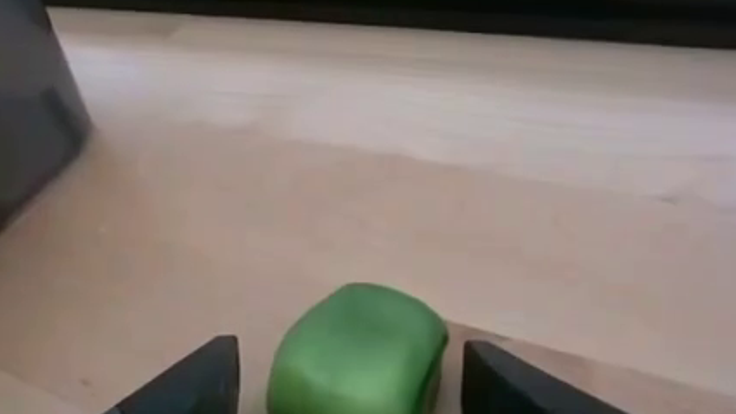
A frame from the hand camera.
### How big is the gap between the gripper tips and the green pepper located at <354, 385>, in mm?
The gap is 26mm.

